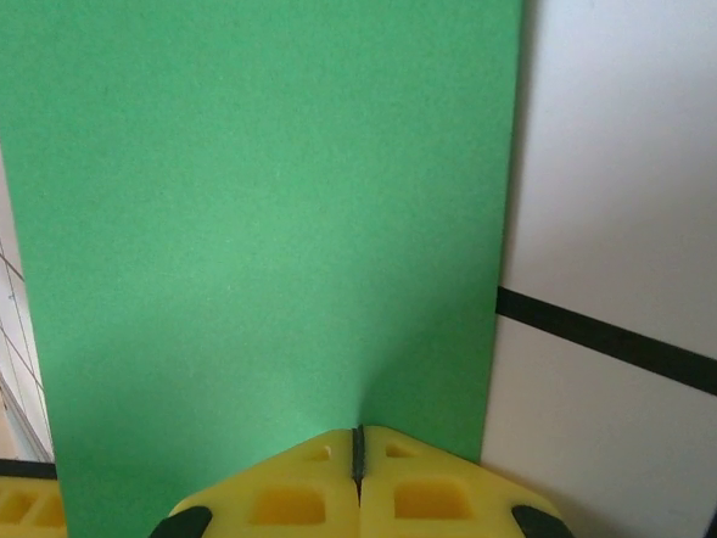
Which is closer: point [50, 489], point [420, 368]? point [420, 368]
